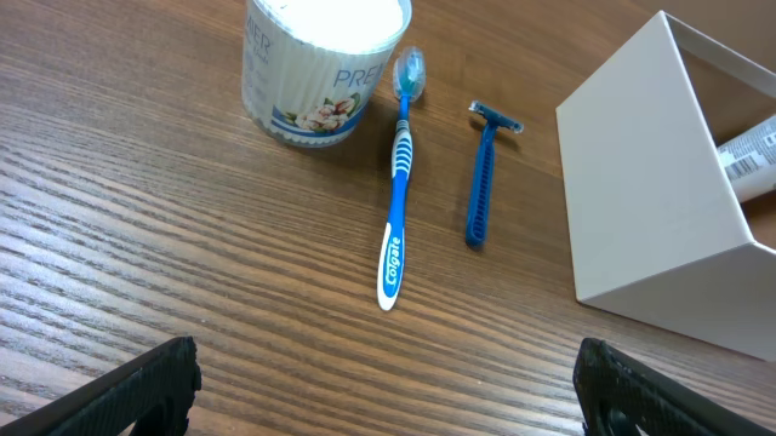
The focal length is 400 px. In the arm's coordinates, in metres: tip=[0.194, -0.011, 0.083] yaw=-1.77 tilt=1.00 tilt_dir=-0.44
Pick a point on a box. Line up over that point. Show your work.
Box: at (674, 267)
Where the gripper would land: (307, 391)
Offset right in the picture ≈ 0.171 m
Offset up in the picture ≈ 0.060 m
Picture right, in the arm's axes = (cos(yaw), sin(yaw)) = (cos(-1.77), sin(-1.77)) = (-0.198, -0.980)
Picture up, in the arm's axes = (-sin(yaw), cos(yaw)) = (0.980, -0.198)
Move = offset right · picture right + offset up · picture up = 0.171 · (-0.198, -0.980) + 0.060 · (0.980, -0.198) = (0.025, -0.179) m
New position = tip + move = (0.194, -0.011) + (0.025, -0.179) = (0.219, -0.190) m
Distance to move = √(0.025² + (-0.179)²) = 0.181 m
Lined up already (within 0.02 m)? 0.181 ≥ 0.02, so no
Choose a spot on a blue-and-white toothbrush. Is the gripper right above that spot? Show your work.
Blue-and-white toothbrush: at (410, 66)
Where the gripper would land: (307, 391)
Offset right in the picture ≈ 0.045 m
Offset up in the picture ≈ 0.208 m
Picture right, in the arm's axes = (cos(yaw), sin(yaw)) = (cos(-1.77), sin(-1.77)) = (-0.198, -0.980)
Picture up, in the arm's axes = (-sin(yaw), cos(yaw)) = (0.980, -0.198)
Move = offset right · picture right + offset up · picture up = 0.045 · (-0.198, -0.980) + 0.208 · (0.980, -0.198) = (0.195, -0.085) m
New position = tip + move = (0.194, -0.011) + (0.195, -0.085) = (0.389, -0.096) m
Distance to move = √(0.195² + (-0.085)²) = 0.213 m
Lined up (within 0.02 m)? 0.213 ≥ 0.02, so no
